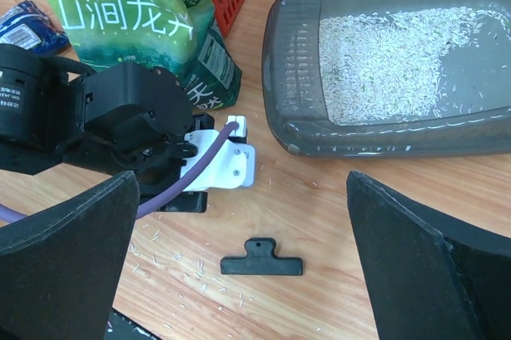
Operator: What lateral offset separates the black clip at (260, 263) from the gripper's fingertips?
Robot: 27 millimeters right, more or less.
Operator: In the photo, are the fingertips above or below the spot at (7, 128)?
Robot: The fingertips appear below the spot at (7, 128) in the photo.
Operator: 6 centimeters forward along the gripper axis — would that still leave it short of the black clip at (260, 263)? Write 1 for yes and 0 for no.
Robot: 1
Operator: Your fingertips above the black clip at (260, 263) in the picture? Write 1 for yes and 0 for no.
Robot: 1.
